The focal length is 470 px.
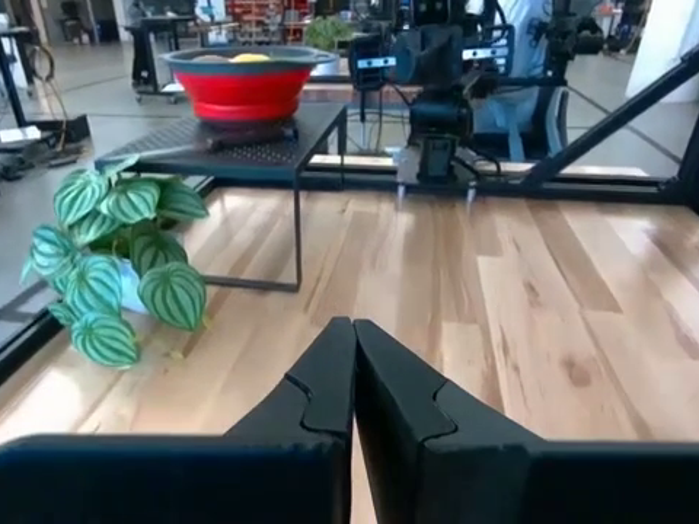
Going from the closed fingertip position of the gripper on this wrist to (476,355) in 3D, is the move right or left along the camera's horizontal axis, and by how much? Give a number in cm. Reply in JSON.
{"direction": "right", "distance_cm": 11.0}

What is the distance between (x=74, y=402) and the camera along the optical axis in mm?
360

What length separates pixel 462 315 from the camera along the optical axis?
48.1 centimetres

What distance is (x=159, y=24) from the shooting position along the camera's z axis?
210.11 inches

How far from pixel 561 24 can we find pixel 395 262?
1598mm

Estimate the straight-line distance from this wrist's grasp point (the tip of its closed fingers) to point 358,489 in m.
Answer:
0.231

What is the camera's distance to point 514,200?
0.760m

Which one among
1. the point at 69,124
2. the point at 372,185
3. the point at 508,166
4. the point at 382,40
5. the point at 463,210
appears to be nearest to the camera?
the point at 382,40

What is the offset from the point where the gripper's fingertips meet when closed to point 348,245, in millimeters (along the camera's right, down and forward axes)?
(-4, -42, 504)

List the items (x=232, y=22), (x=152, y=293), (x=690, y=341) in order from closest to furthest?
(x=152, y=293), (x=690, y=341), (x=232, y=22)

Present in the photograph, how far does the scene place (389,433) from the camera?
0.075 meters

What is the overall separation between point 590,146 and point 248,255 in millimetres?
515

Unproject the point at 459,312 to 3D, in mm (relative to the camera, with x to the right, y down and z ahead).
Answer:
(109, 50, 483)

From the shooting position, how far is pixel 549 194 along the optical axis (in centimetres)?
75.8

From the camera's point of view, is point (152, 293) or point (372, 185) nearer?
point (152, 293)

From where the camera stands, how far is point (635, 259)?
58.7 cm

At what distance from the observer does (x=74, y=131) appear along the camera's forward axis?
447.3 cm

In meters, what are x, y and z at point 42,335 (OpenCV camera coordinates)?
(-0.287, 0.069, 0.418)

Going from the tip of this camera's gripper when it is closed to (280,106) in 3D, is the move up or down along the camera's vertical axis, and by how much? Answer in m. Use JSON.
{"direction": "up", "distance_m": 0.216}

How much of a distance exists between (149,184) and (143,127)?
502.5 centimetres

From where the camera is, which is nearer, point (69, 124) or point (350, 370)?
point (350, 370)

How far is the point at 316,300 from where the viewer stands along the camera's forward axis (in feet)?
1.630

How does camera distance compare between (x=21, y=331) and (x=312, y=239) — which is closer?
(x=21, y=331)

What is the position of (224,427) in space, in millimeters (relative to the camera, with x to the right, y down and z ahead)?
(-93, 123, 344)

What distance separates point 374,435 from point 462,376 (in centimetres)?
33.6

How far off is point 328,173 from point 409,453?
76.3 centimetres

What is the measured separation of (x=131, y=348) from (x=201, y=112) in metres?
0.342
